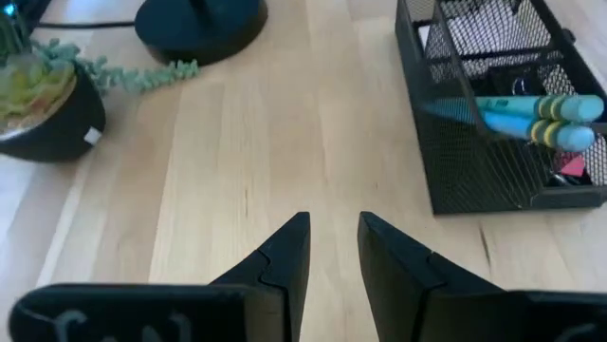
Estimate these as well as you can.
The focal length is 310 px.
Roughly how far is the surface at (383, 237) from the surface at (514, 27) in the actual scene? Around 19.2 cm.
I want to know how far the surface at (247, 106) is from the surface at (251, 239). Around 13.3 cm.
Q: distance between the surface at (191, 79) and the surface at (268, 183)? Around 16.3 cm.
How far from the camera would you say the surface at (268, 183) is? Around 25.1 cm.
Report the depth value at the surface at (251, 239). Around 22.9 cm.
